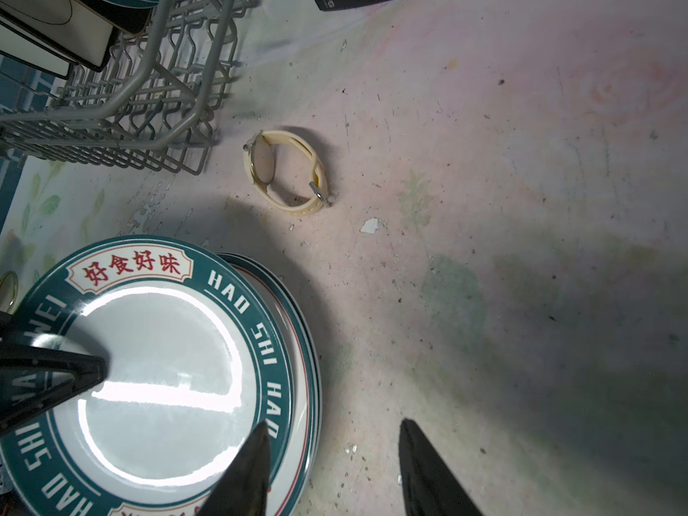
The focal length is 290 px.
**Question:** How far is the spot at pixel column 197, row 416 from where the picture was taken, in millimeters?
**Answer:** Approx. 170 mm

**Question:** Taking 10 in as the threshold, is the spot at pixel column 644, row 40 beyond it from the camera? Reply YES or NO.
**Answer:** NO

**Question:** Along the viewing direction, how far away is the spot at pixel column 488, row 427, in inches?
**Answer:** Approx. 5.8 in

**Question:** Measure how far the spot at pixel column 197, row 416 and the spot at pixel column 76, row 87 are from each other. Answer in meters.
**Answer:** Approx. 0.450 m

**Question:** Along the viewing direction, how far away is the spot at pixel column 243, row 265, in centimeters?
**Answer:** Approx. 18.7 cm

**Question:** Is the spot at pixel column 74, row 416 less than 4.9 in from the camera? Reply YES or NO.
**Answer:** NO

